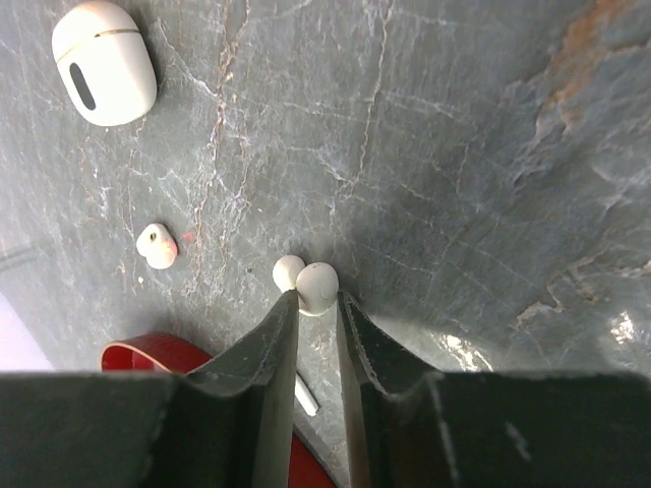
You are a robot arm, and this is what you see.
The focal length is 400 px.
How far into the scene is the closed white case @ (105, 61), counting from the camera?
Roughly 5.9 inches from the viewpoint.
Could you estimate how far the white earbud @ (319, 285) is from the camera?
Roughly 5.8 inches.
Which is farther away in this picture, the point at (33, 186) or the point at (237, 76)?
That's the point at (33, 186).
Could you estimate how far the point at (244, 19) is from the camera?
The depth is 5.0 inches.
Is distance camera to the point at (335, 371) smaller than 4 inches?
No.
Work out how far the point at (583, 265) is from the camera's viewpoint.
Roughly 3.7 inches.
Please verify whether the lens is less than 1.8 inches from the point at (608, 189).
No.
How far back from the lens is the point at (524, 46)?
The point at (524, 46) sits about 3.3 inches away.
